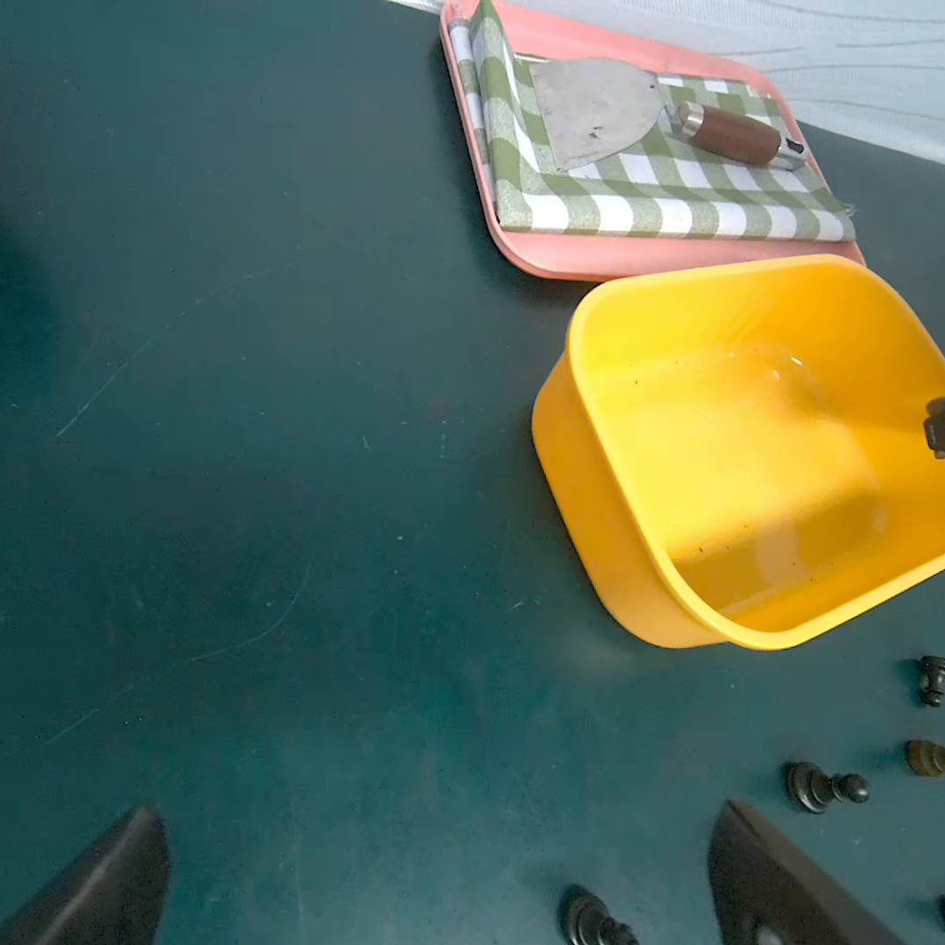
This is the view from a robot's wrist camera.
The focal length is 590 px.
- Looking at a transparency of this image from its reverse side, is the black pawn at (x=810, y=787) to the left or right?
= left
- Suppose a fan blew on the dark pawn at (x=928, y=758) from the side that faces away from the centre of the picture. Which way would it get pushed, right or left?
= left
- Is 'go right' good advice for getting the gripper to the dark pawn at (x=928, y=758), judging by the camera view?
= yes
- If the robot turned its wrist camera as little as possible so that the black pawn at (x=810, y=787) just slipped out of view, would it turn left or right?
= left
